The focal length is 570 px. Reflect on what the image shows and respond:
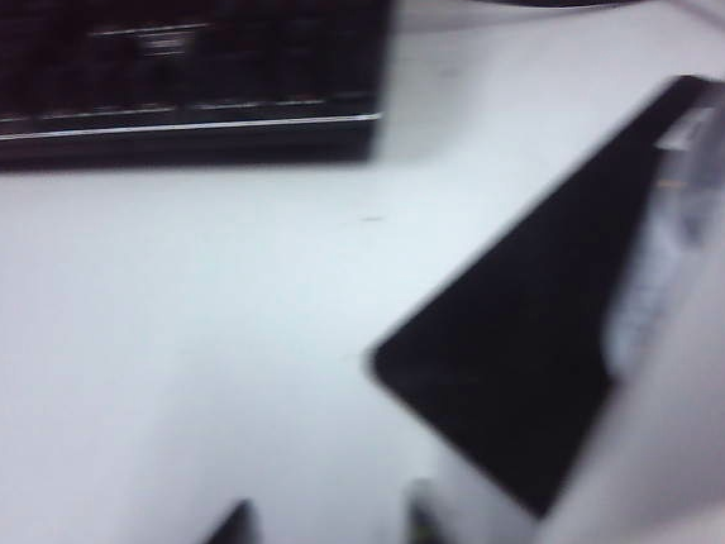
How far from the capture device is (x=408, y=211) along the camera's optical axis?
228mm

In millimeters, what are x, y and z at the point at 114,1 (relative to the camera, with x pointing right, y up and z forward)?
(-113, 124, 271)

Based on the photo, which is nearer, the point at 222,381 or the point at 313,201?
the point at 222,381

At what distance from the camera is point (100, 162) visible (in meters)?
0.267

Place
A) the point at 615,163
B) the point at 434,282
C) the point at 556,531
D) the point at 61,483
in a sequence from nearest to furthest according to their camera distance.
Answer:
the point at 556,531, the point at 61,483, the point at 434,282, the point at 615,163

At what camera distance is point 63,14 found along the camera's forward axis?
0.271 m

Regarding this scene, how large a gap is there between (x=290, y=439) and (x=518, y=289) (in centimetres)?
9.0

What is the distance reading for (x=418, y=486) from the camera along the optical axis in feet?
0.513

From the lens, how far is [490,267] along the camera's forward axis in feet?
0.666

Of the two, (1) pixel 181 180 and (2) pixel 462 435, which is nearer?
(2) pixel 462 435

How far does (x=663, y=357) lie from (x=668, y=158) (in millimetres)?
97

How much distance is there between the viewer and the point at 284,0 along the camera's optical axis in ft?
0.800

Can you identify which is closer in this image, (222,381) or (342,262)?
(222,381)

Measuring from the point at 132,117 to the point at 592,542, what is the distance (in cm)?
22.2

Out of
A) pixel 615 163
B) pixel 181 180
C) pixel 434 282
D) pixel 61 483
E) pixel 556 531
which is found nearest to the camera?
pixel 556 531

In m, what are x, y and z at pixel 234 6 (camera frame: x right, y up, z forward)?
(-0.054, 0.113, 0.250)

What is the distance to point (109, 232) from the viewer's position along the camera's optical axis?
238mm

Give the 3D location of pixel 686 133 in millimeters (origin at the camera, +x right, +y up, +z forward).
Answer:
(136, 58, 239)

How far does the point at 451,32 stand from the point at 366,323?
19.8cm

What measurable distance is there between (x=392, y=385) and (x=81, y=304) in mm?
120

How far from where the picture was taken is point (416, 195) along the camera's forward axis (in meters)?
0.233

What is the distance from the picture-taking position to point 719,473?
149 millimetres
